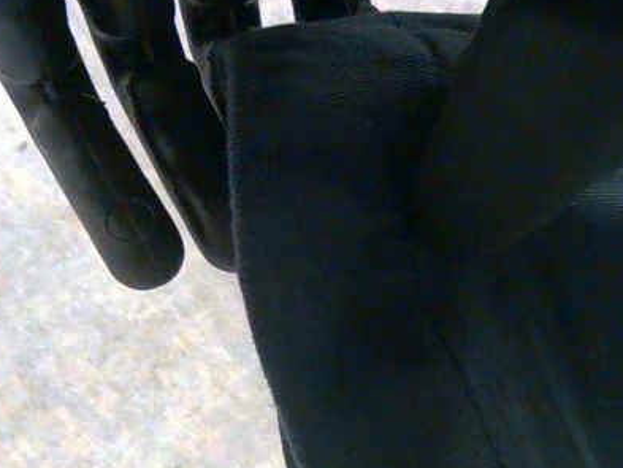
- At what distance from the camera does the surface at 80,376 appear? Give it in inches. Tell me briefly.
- 26.1 inches, roughly.
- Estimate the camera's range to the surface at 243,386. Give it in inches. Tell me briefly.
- 28.6 inches or so.
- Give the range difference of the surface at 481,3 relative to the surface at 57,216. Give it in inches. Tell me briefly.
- By about 8.3 inches.
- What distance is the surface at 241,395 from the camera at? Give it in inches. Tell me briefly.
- The depth is 28.5 inches.
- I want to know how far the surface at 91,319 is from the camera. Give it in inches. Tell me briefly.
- Close to 26.5 inches.
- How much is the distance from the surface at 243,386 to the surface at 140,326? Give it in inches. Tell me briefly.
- Roughly 5.5 inches in a straight line.
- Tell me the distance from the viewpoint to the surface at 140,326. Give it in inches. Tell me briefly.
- Depth: 27.2 inches.
